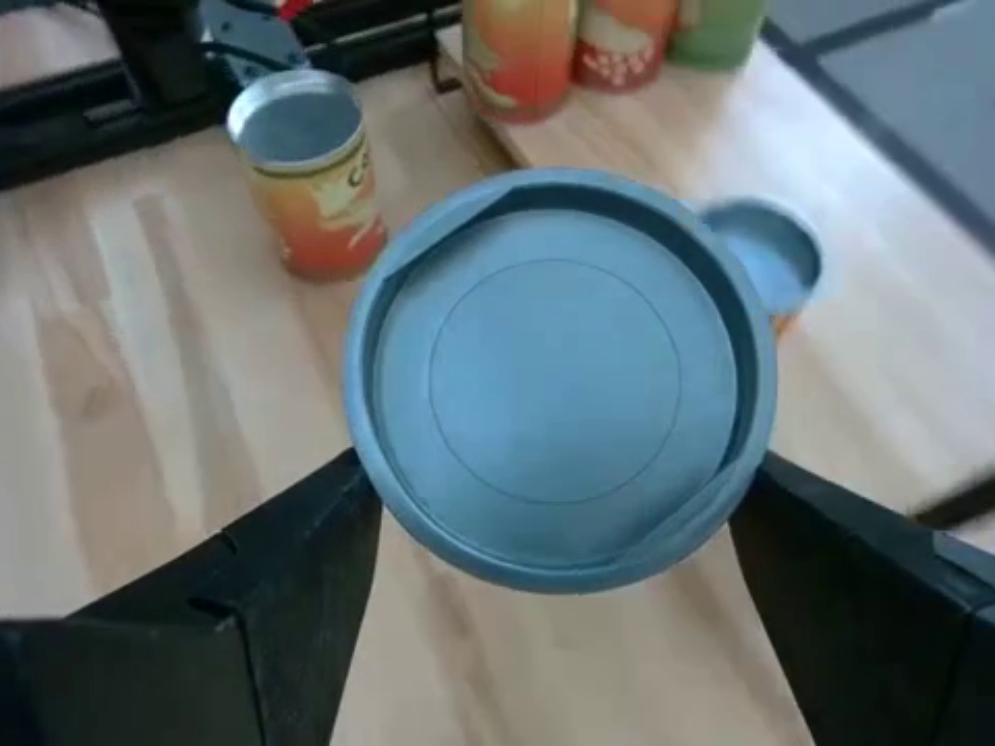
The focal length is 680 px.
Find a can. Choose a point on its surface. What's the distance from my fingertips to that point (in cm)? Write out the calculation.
Where the fingertips would meet: pixel (572, 484), depth: about 10.9 cm
Can: pixel (293, 117), depth: about 33.6 cm
Ahead = object depth - fingertip depth = 33.6 - 10.9 = 22.7 cm
Right of the fingertips: about -11.7 cm
Down from the fingertips: about -14.4 cm
Straight-line distance = sqrt(ahead^2 + right^2 + down^2) = sqrt(22.7^2 + (-11.7)^2 + (-14.4)^2) = 29.3 cm
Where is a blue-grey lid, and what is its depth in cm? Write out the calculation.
Pixel: (560, 361)
Opposite edges: (345, 381), (774, 381)
Size in pixels = 774 - 345 = 429 px
Physical size: about 6.3 cm
Depth = focal length * physical size / size in pixels = 680 * 6.3 / 429 = 10.0 cm
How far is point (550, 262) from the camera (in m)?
0.106
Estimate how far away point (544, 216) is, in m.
0.107
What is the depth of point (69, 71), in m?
0.456
